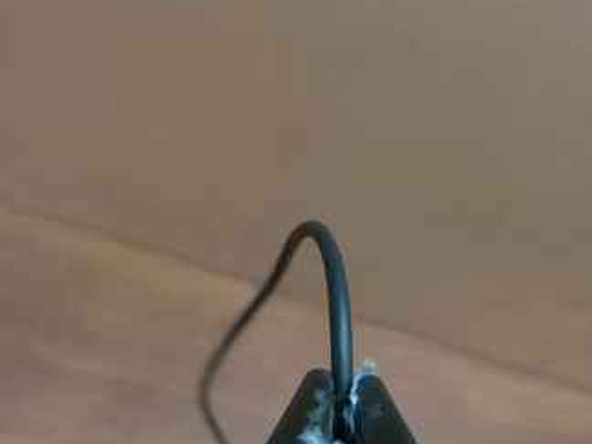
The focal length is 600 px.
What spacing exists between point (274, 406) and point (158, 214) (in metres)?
0.26

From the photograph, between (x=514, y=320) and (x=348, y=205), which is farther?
(x=514, y=320)

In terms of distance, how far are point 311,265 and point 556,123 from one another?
32.3 cm

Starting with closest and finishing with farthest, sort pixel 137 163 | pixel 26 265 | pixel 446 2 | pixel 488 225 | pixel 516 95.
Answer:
pixel 446 2 < pixel 516 95 < pixel 488 225 < pixel 137 163 < pixel 26 265

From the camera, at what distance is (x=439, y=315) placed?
0.71 m

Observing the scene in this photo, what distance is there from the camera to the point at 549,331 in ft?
2.25

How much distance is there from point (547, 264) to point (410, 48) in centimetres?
28.7

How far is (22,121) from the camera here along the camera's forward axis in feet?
2.20

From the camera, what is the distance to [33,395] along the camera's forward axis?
0.60 meters

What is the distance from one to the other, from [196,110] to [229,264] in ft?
0.70

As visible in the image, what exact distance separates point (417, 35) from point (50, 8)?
0.35 m

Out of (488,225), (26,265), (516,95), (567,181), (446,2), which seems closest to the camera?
(446,2)

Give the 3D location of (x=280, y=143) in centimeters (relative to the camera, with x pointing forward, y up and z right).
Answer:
(60.4, 8.0, -1.4)

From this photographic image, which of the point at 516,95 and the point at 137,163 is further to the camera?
the point at 137,163

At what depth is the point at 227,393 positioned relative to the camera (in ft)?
2.12

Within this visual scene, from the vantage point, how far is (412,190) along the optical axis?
60.1 cm

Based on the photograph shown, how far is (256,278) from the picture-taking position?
2.441 feet

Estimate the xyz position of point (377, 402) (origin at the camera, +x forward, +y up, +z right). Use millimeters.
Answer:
(81, -25, 11)

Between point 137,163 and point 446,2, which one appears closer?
point 446,2

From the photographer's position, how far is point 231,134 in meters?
0.61

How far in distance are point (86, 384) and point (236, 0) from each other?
0.40 metres

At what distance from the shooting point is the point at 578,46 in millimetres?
466

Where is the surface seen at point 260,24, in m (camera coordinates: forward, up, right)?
(0.527, 0.176, -0.031)
